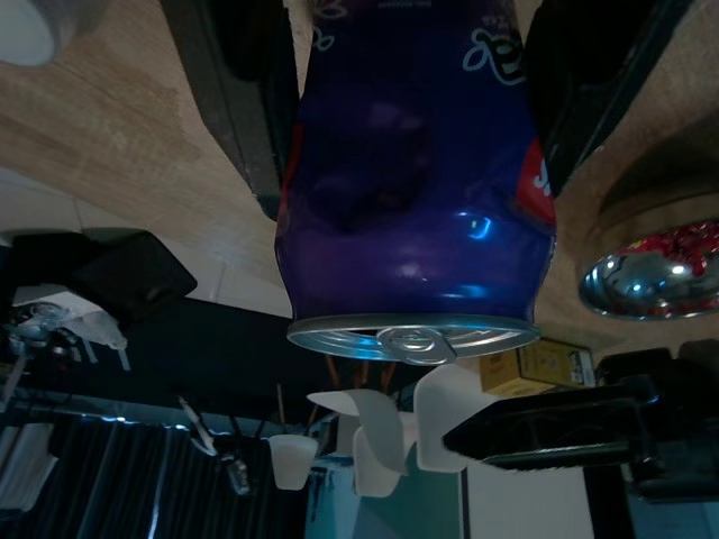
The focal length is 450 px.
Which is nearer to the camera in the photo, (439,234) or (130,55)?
(439,234)

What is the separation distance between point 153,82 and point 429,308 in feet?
0.96

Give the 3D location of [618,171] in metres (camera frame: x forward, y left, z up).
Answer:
(0.321, -0.186, 0.075)

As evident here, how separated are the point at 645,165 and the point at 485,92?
1.019 feet

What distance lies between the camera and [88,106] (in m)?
0.30

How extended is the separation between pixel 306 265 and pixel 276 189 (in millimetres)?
17

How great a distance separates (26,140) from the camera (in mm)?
336

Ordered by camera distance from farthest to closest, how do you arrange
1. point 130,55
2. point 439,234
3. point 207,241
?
1. point 207,241
2. point 130,55
3. point 439,234

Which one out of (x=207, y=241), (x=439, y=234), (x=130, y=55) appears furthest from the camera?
(x=207, y=241)

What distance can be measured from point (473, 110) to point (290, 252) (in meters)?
0.04

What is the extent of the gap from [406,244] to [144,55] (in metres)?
0.28

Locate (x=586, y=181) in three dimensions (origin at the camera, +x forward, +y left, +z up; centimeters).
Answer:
(33.2, -16.9, 7.0)

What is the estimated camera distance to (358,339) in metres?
0.07

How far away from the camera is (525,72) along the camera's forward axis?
0.239 ft

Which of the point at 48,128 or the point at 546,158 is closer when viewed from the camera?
the point at 546,158

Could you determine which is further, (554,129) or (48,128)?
(48,128)

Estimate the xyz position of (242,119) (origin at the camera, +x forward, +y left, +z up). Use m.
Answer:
(0.066, 0.018, 0.023)

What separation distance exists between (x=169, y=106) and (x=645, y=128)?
314 mm

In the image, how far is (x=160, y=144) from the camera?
33.0 cm

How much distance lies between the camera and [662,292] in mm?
394

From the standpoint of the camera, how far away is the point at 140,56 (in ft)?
0.88

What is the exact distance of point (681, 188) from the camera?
31.3cm

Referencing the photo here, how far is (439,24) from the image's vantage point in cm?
6.7
